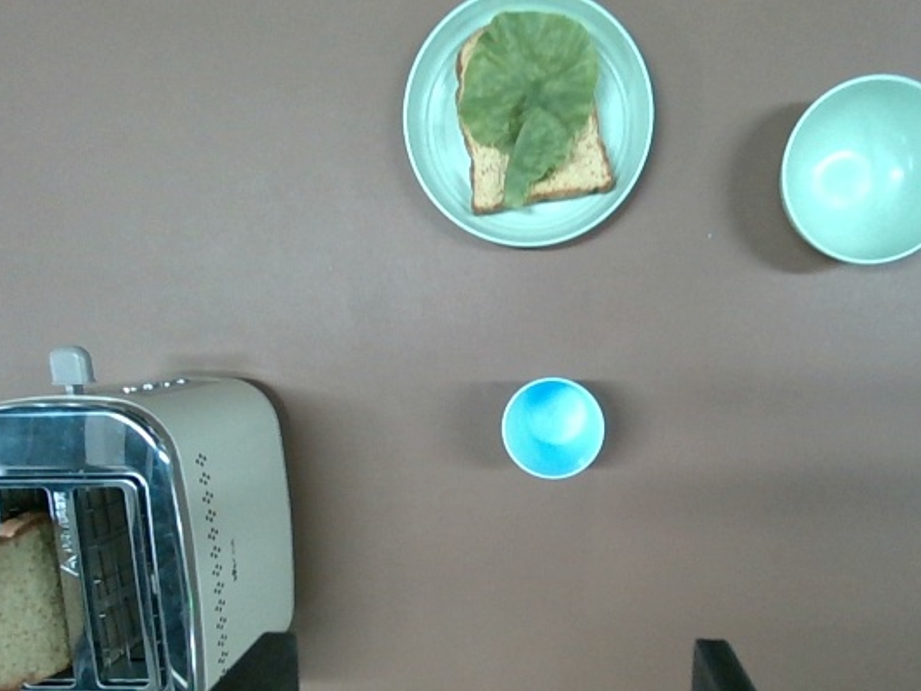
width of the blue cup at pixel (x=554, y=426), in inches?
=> 3.3
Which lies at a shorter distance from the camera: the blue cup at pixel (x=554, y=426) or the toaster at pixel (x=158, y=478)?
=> toaster
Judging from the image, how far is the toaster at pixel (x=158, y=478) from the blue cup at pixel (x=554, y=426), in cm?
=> 30.3
